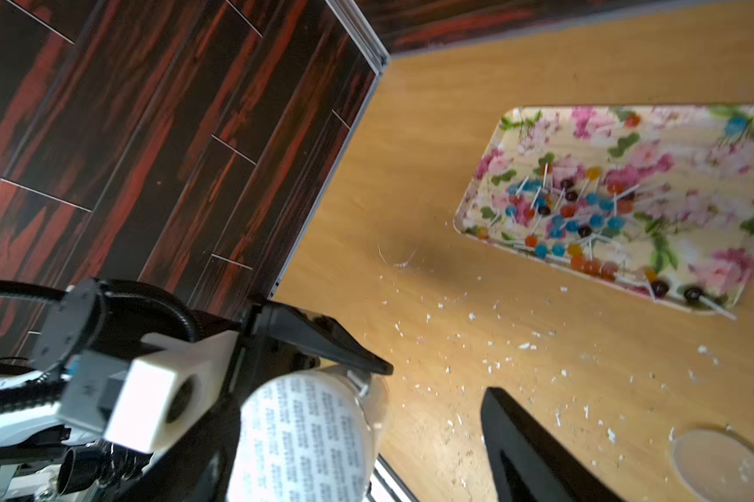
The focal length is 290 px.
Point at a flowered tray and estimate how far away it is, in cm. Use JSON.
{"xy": [669, 225], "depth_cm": 31.4}
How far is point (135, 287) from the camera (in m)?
0.192
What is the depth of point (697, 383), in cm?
26.9
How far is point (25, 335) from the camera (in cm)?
51.9
